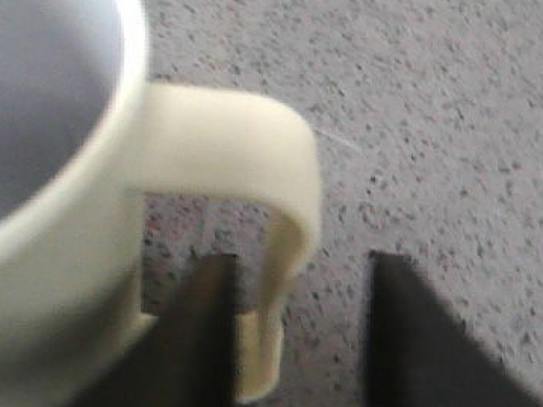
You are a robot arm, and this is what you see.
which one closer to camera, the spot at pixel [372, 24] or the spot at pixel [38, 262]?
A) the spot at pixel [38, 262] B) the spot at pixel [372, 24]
A)
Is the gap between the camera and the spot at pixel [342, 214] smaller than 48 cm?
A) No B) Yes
B)
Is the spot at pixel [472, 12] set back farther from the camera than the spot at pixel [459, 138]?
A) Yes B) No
A)
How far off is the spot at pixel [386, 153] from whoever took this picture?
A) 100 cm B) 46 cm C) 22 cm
C)
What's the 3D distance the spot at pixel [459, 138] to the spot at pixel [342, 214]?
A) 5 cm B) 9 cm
A)
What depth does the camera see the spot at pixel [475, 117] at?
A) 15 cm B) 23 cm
B)
